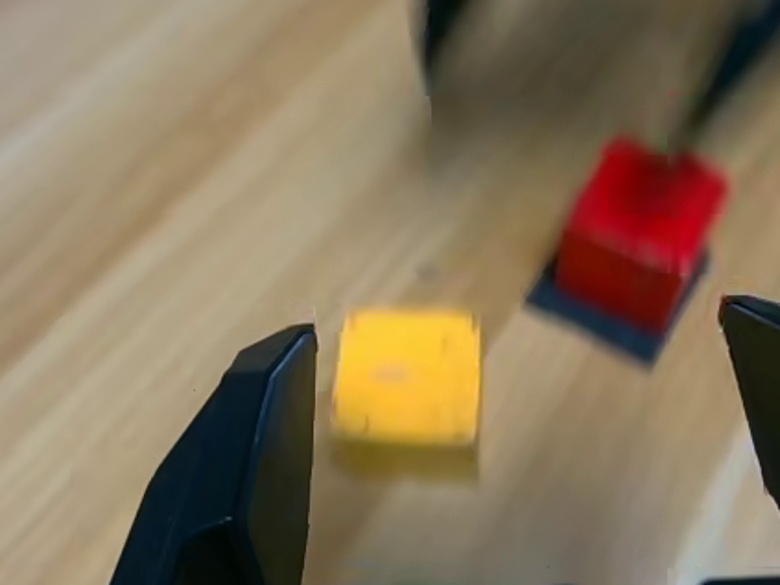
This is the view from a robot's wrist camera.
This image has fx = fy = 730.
Question: After spinning the image a full circle, would the red block located at <642, 218> lie right or left of centre?
A) right
B) left
Answer: A

Question: To push the red block located at <642, 218> aside, should the gripper travel along the left or right part of the frame?
A) right
B) left
Answer: A

Question: If this photo were turned upside down, which would then appear higher in it: the yellow block located at <408, 366> or the red block located at <642, 218>?
A) the red block
B) the yellow block
Answer: B

